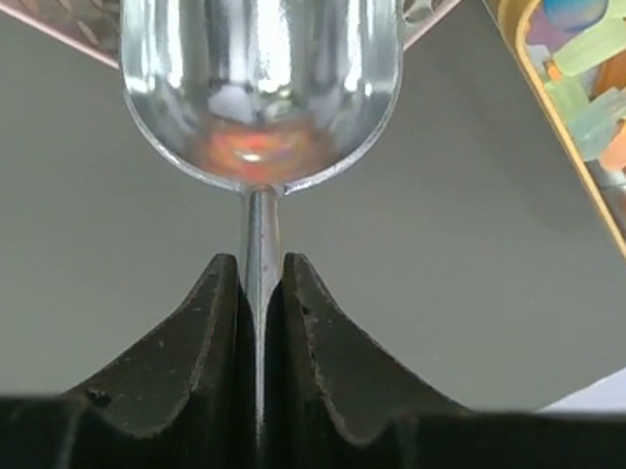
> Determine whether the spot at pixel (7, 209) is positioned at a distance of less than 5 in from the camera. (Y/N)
N
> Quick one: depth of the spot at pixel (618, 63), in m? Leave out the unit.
0.263
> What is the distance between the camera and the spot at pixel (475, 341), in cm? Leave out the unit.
44.9
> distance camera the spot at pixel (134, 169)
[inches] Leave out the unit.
11.1
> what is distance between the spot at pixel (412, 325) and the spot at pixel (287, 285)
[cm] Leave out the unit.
30.7
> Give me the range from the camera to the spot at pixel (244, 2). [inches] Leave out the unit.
5.2
